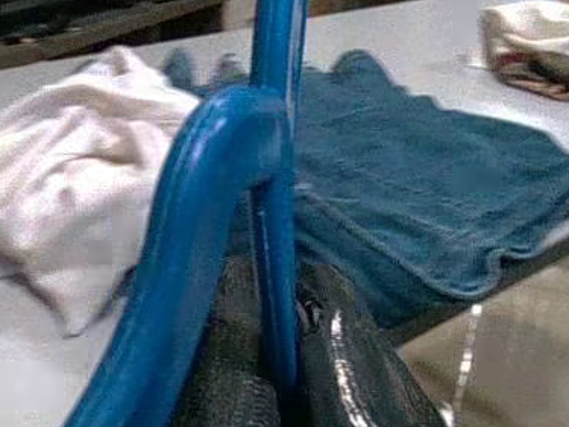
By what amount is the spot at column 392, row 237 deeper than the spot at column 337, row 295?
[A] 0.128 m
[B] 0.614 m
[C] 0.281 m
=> [C]
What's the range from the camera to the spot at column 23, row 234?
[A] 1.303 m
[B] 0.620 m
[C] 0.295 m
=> [C]
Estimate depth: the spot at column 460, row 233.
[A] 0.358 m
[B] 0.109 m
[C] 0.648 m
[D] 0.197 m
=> [A]
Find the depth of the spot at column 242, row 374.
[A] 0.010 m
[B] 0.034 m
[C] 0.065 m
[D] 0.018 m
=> [C]
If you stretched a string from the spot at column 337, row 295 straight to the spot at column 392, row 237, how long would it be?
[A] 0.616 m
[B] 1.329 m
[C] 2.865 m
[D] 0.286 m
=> [D]
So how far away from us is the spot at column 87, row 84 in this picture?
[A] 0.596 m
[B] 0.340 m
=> [B]
